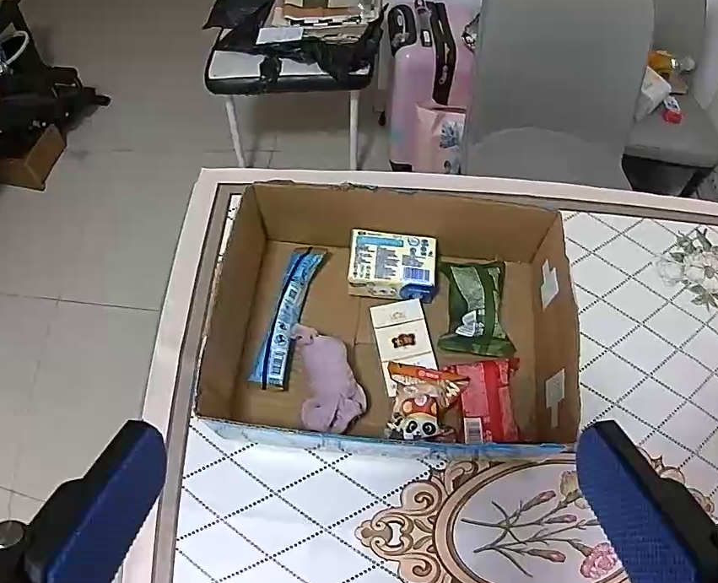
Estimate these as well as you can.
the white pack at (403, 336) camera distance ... 55.3 cm
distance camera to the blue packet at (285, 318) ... 54.7 cm
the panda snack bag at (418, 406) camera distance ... 47.1 cm
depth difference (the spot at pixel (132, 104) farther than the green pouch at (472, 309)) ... 123.1 cm
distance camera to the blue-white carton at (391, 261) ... 55.7 cm
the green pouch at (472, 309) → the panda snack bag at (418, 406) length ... 12.7 cm
